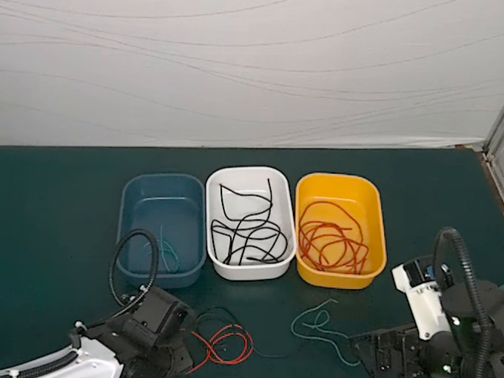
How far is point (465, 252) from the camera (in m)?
0.505
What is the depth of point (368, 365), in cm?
67.1
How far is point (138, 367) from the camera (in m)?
0.647
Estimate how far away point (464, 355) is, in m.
0.541
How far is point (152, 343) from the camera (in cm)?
69.7
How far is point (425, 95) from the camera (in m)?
1.167
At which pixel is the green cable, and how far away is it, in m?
(326, 342), 0.932 m
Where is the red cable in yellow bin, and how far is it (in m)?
(331, 240), 1.070 m
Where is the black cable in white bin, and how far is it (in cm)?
(246, 233), 106.9 cm
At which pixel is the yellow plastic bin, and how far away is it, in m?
(340, 219), 1.113 m
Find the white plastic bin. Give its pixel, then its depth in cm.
(250, 235), 106.9 cm
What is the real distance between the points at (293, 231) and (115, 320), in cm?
41.5
